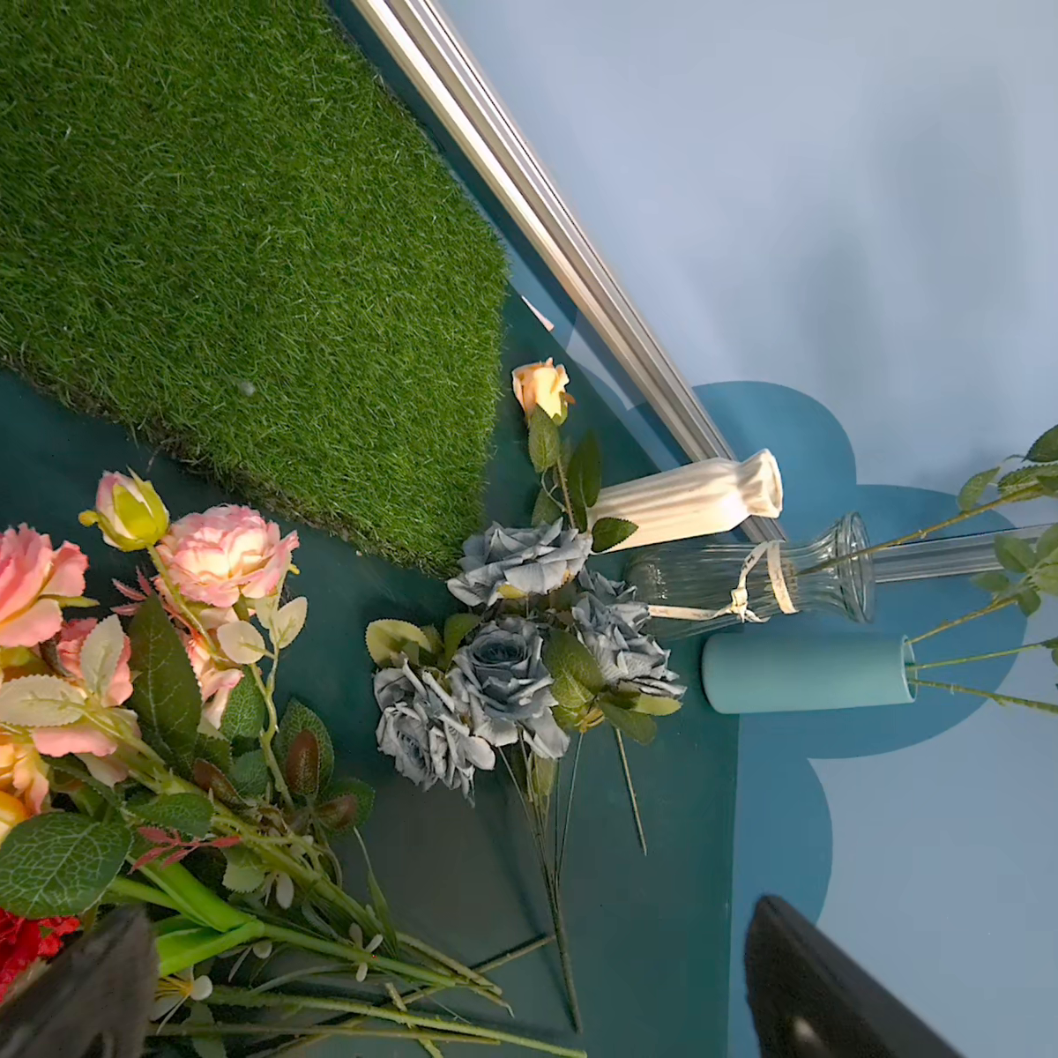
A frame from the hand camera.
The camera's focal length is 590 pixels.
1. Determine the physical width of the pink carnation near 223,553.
5.3 centimeters.
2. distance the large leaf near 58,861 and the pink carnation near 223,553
12.0 centimeters.
